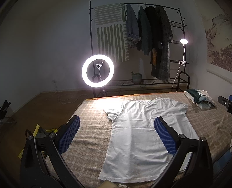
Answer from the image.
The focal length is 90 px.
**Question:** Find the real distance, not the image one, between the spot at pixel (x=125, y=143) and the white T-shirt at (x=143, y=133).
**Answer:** 0.092 m

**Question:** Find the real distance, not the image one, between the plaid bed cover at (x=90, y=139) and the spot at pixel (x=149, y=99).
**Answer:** 0.458 m

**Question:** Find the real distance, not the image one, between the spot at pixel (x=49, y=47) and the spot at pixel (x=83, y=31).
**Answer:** 0.939 m

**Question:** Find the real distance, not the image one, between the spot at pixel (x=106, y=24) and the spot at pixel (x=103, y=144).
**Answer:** 1.280 m

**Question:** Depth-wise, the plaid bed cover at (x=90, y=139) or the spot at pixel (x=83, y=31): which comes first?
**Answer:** the plaid bed cover at (x=90, y=139)

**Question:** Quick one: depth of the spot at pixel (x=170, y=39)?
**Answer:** 0.729 m

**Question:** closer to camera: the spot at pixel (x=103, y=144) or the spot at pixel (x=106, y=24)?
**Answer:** the spot at pixel (x=103, y=144)

